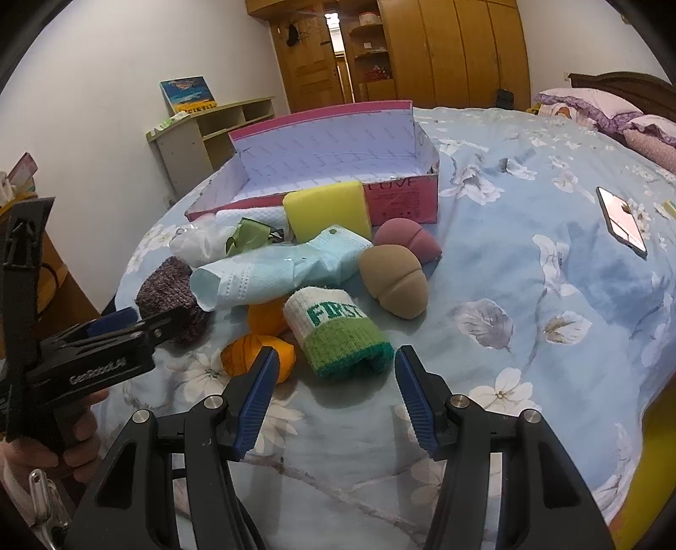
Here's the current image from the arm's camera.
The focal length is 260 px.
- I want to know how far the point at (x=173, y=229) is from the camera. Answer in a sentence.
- The distance from the camera to the point at (x=173, y=229) is 331 millimetres.
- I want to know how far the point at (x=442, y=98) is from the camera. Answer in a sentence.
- The distance from the camera to the point at (x=442, y=98) is 2116 millimetres.
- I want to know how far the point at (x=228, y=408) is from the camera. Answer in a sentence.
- The distance from the camera to the point at (x=228, y=408) is 73 millimetres.
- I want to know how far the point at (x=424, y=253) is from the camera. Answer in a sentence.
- The distance from the camera to the point at (x=424, y=253) is 186 millimetres.
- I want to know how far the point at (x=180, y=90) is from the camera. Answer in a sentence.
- The distance from the camera to the point at (x=180, y=90) is 1175 millimetres.
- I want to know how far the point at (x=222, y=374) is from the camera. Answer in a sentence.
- The distance from the camera to the point at (x=222, y=374) is 165 millimetres.
